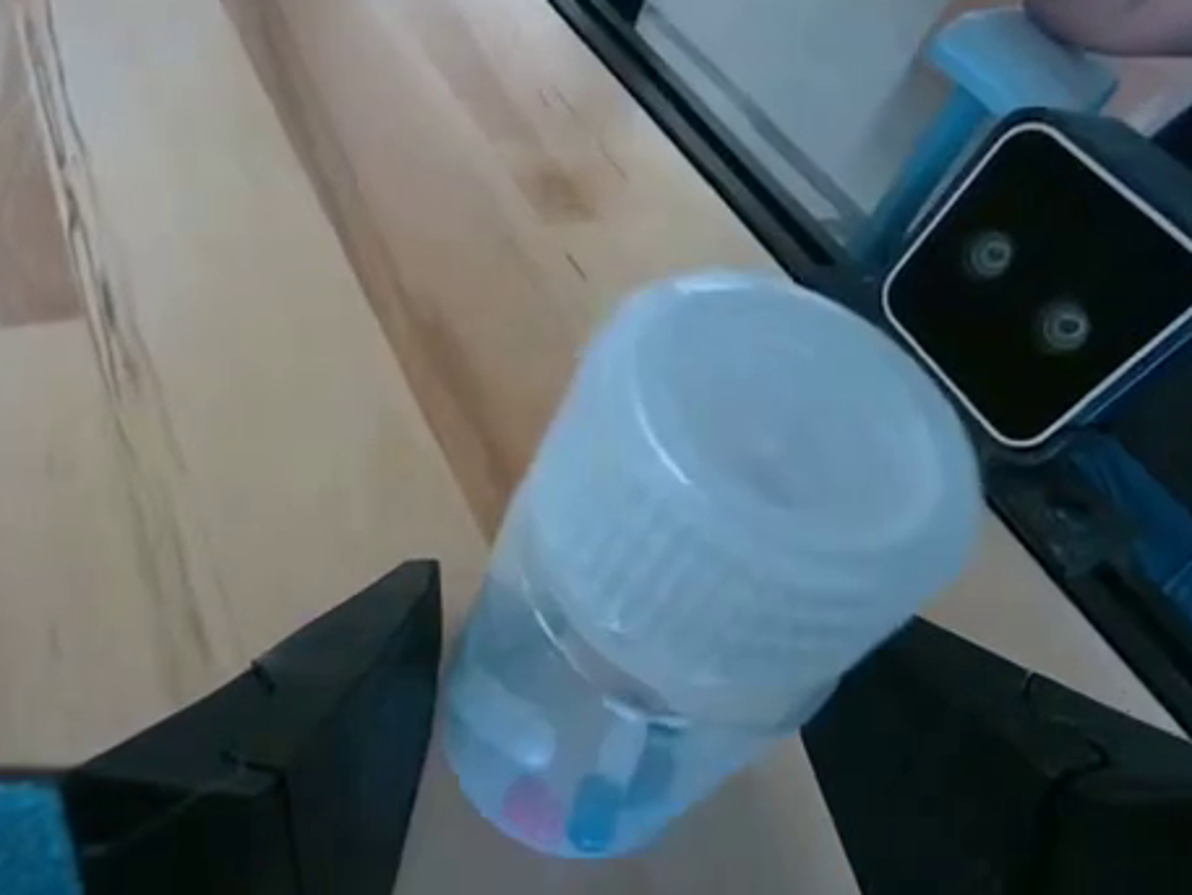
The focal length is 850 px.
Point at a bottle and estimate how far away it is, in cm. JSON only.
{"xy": [747, 504], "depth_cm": 6.3}
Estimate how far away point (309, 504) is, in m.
0.121
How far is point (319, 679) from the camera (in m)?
0.071
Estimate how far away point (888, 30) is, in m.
2.683
